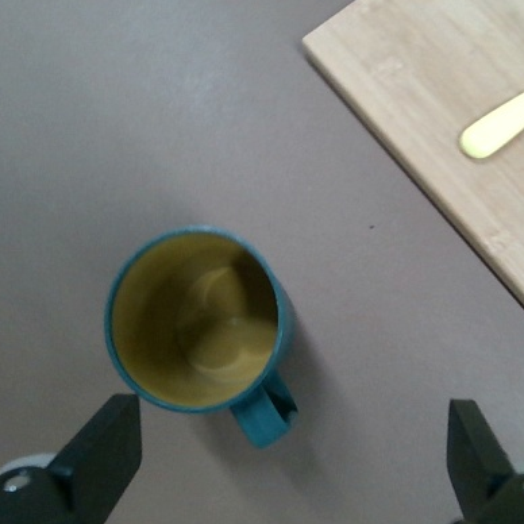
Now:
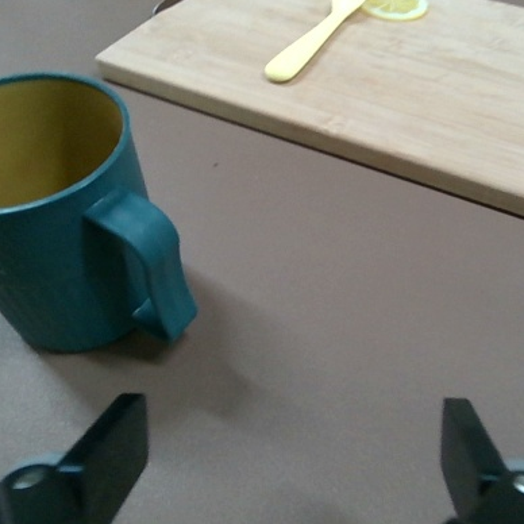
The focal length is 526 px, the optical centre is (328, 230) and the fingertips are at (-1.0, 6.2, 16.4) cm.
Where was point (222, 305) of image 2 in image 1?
[323, 385]
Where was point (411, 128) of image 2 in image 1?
out of view
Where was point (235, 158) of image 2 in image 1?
[394, 226]
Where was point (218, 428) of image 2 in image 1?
[284, 483]
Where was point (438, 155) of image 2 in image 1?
out of view
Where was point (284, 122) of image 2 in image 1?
[452, 214]
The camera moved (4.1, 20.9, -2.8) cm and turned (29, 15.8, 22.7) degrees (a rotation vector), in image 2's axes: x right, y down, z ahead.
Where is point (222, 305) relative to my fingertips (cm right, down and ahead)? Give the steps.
Same point in image 1: (323, 385)
Lens distortion: small
Without the rotation = (323, 385) rotated by (-29, -15.8, -22.7) degrees = (299, 787)
Shift in y = 787 − 305 = 482 px
Pixels from centre = 787 − 230 = 557 px
Depth = (focal length × move down − pixels from centre × move ahead) / shift = (526 × 20.9 − 557 × (-2.8)) / 482 = (10993.4 − (-1559.6)) / 482 = 12553 / 482 = 26.0 cm
Right of the camera = (x − centre x) × depth / focal length = (222 − 328) × 26.0 / 526 = -5.2 cm
Down from the camera = (y − centre y) × depth / focal length = (305 − 230) × 26.0 / 526 = 3.7 cm
From the fingertips = (right, down, depth) − fingertips = (-5.2, 3.7, 26.0) − (-1.0, 6.2, 16.4) = (-4.2, -2.5, 9.6) cm
Would the fingertips close on that exact spot? no
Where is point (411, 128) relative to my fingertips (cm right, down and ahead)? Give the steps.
Same point in image 1: out of view, so can't triangulate
Depth ≈ 33.4 cm
Right of the camera = (x − centre x) × depth / focal length = (411 − 328) × 33.4 / 526 = 5.3 cm
Down from the camera = (y − centre y) × depth / focal length = (128 − 230) × 33.4 / 526 = -6.5 cm
From the fingertips = (right, down, depth) − fingertips = (5.3, -6.5, 33.4) − (-1.0, 6.2, 16.4) = (6.3, -12.7, 17.0) cm
Would the fingertips close on that exact spot? no
